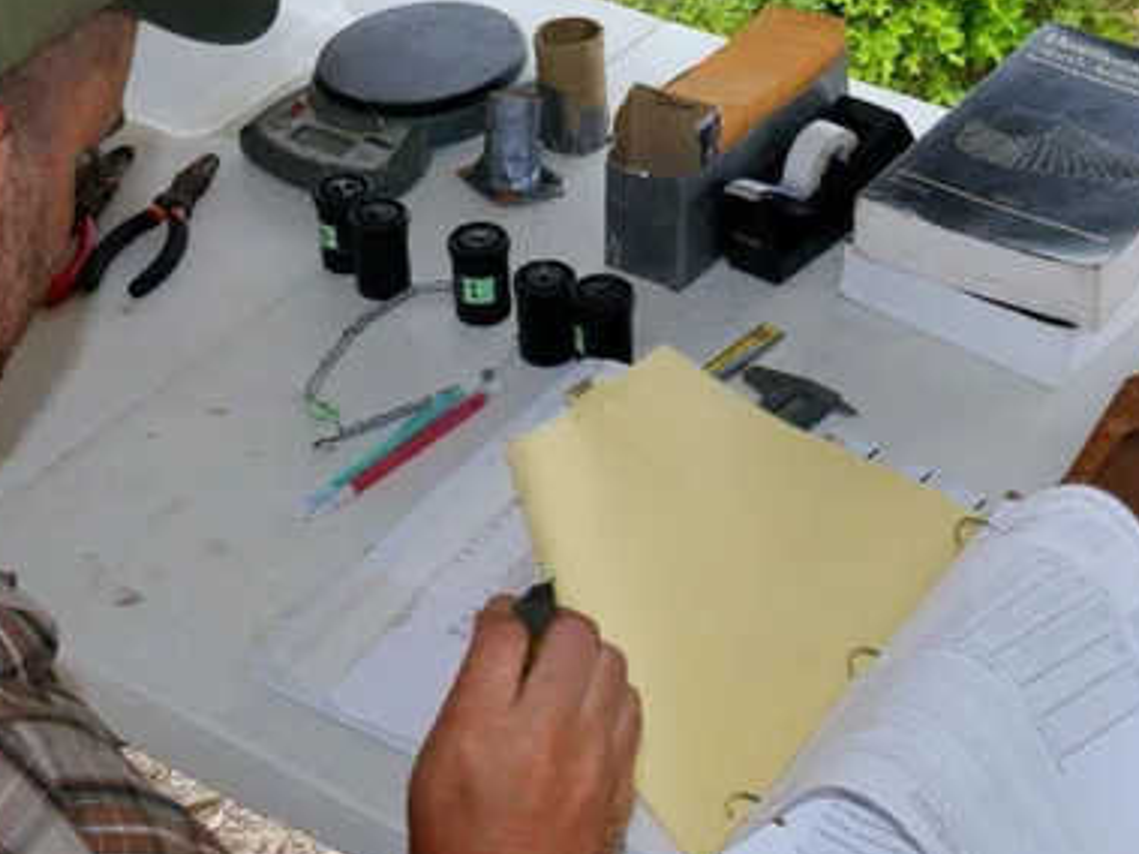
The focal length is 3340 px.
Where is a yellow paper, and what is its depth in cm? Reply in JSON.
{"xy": [722, 572], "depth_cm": 164.1}
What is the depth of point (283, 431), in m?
1.787
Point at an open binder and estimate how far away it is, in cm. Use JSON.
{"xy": [972, 717], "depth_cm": 150.6}
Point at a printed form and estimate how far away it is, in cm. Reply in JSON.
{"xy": [1074, 768], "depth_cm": 151.0}
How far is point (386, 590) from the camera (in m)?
1.658
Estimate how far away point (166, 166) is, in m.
2.023
